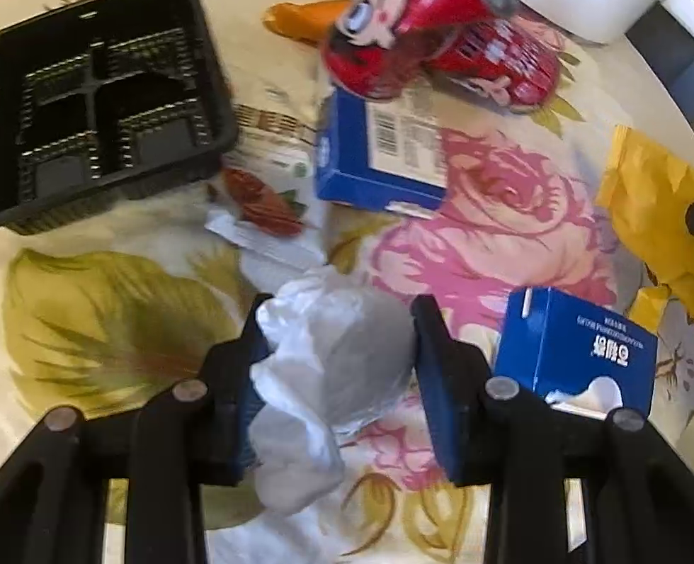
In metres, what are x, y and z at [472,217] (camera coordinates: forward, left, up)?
(0.218, -0.065, 0.032)

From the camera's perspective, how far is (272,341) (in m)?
0.098

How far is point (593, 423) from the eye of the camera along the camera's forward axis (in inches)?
2.99

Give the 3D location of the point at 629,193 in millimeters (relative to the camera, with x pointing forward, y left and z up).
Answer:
(206, -160, 42)

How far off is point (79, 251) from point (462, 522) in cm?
20.6

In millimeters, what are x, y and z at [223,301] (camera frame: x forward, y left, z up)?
(175, 51, -9)

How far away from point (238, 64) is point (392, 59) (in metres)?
0.098

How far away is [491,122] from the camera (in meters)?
0.245

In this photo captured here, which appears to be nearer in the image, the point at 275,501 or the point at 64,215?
the point at 275,501

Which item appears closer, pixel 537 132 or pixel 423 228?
pixel 423 228

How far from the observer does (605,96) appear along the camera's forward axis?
0.985ft

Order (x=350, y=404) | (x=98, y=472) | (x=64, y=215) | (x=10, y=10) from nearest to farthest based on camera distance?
(x=98, y=472)
(x=350, y=404)
(x=64, y=215)
(x=10, y=10)

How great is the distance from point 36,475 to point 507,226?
0.226m

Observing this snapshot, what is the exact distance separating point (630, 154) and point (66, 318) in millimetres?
294

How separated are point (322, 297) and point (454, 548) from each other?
5.93 inches

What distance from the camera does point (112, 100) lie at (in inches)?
6.20

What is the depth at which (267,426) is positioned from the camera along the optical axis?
86 mm

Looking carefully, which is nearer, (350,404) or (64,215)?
(350,404)

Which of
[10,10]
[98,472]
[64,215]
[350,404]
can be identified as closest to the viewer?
[98,472]

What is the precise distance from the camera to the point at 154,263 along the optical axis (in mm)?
170

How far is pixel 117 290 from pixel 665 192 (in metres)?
0.270

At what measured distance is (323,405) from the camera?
9.0 centimetres

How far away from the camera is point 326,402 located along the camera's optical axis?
0.092m
